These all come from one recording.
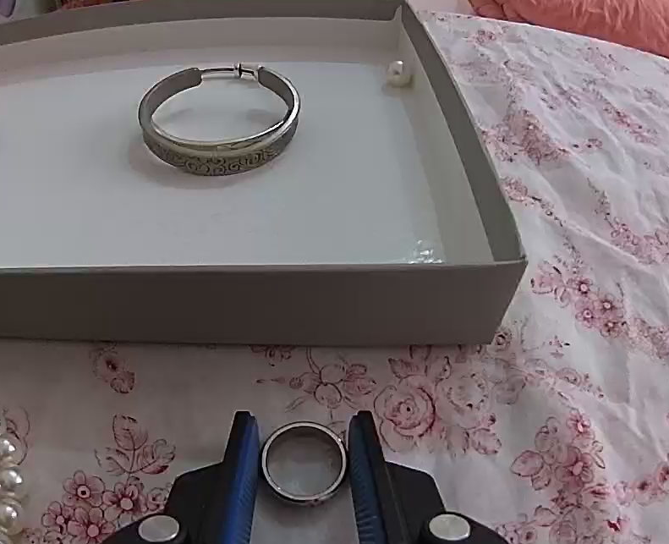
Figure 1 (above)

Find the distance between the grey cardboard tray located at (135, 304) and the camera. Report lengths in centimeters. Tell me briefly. 12.5 cm.
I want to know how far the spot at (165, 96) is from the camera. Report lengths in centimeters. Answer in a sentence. It's roughly 21.9 cm from the lens.
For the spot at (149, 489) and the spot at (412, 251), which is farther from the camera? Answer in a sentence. The spot at (412, 251), it's more distant.
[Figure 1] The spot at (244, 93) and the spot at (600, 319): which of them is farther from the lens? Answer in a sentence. The spot at (244, 93), it's more distant.
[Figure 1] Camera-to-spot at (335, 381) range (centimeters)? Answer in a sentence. It's 13.9 cm away.
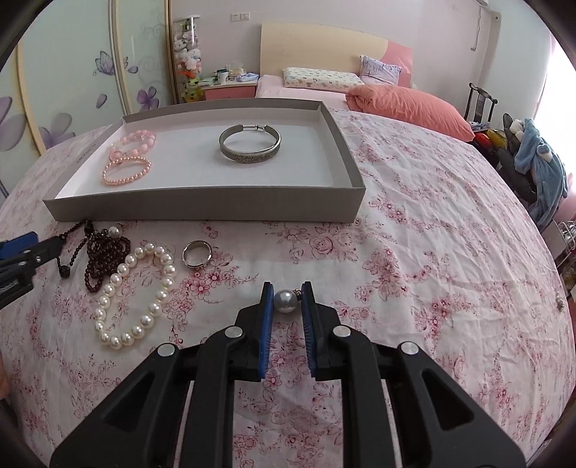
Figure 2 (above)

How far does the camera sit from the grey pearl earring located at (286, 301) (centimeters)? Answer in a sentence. That's 12.0 cm.
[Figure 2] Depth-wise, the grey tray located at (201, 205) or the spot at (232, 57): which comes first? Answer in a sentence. The grey tray located at (201, 205) is nearer the lens.
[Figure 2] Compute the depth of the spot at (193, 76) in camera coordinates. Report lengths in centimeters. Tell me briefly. Estimated at 151.7 cm.
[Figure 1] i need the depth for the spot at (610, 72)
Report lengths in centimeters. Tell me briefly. 30.6 cm, roughly.
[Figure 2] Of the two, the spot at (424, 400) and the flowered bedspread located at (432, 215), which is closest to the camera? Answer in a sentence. It looks like the spot at (424, 400) is nearer.
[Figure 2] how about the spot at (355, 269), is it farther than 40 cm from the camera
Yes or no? No
